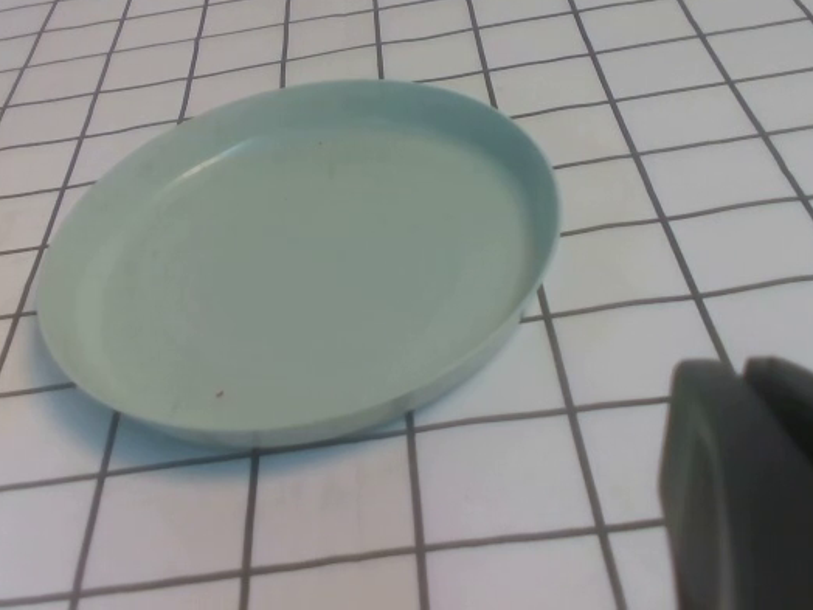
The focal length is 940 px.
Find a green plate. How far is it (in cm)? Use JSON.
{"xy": [292, 259], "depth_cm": 37.1}
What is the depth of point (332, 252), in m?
0.371
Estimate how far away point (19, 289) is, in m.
0.389
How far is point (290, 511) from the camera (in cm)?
29.1
